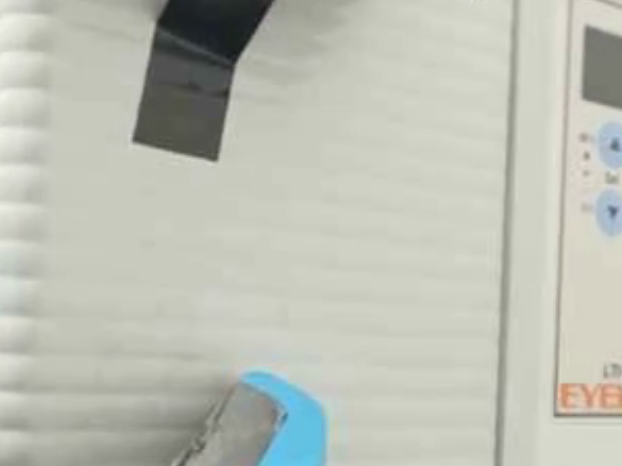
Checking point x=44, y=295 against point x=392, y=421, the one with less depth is point x=44, y=295.
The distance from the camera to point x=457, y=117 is 0.162 m.
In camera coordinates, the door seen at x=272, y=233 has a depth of 0.141 m.
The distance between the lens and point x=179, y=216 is 0.134 m.
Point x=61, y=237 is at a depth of 0.126 m.
